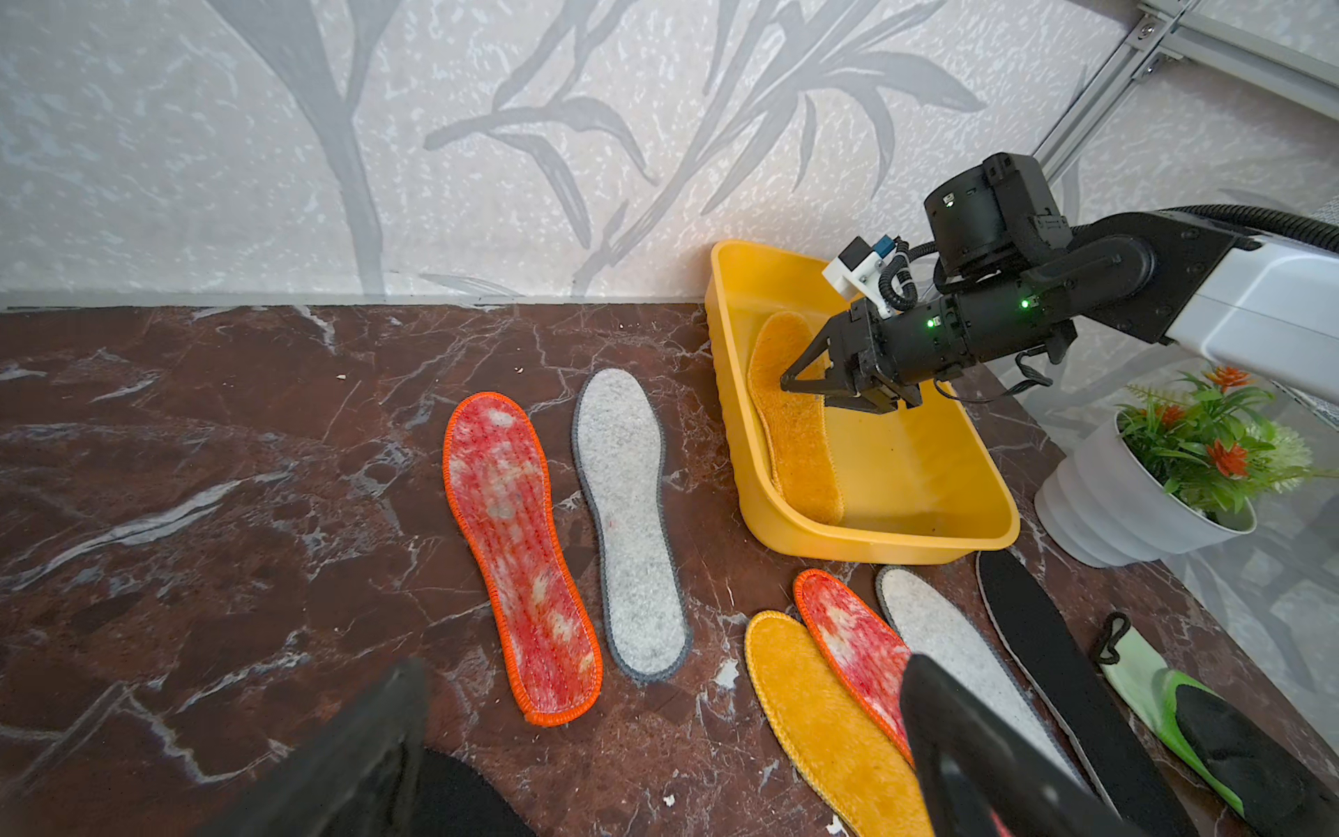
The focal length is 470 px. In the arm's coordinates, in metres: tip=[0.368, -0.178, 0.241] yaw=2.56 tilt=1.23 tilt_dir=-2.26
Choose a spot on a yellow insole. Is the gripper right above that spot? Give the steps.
Yellow insole: pixel (839, 748)
Where the gripper would land: (548, 807)
Gap right in the picture ≈ 0.183 m
Gap up in the picture ≈ 0.033 m
Picture right, in the arm's axes = (cos(yaw), sin(yaw)) = (cos(2.56), sin(2.56)) = (-0.836, 0.549)
Picture up, in the arm's axes = (-sin(yaw), cos(yaw)) = (-0.549, -0.836)
Move = gap right × picture right + gap up × picture up = 0.183 × (-0.836, 0.549) + 0.033 × (-0.549, -0.836) = (-0.171, 0.073) m
Goal = tip + move = (0.368, -0.178) + (-0.171, 0.073) = (0.197, -0.105) m
Distance to move = √((-0.171)² + 0.073²) = 0.186 m
Lined up (within 0.02 m)? 0.186 ≥ 0.02, so no
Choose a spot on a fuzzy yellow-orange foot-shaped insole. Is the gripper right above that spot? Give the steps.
Fuzzy yellow-orange foot-shaped insole: pixel (788, 411)
Where the gripper would land: (548, 807)
Gap right in the picture ≈ 0.185 m
Gap up in the picture ≈ 0.296 m
Picture right, in the arm's axes = (cos(yaw), sin(yaw)) = (cos(2.56), sin(2.56)) = (-0.836, 0.549)
Picture up, in the arm's axes = (-sin(yaw), cos(yaw)) = (-0.549, -0.836)
Move = gap right × picture right + gap up × picture up = 0.185 × (-0.836, 0.549) + 0.296 × (-0.549, -0.836) = (-0.317, -0.146) m
Goal = tip + move = (0.368, -0.178) + (-0.317, -0.146) = (0.051, -0.324) m
Distance to move = √((-0.317)² + (-0.146)²) = 0.349 m
Lined up (within 0.02 m)? 0.349 ≥ 0.02, so no
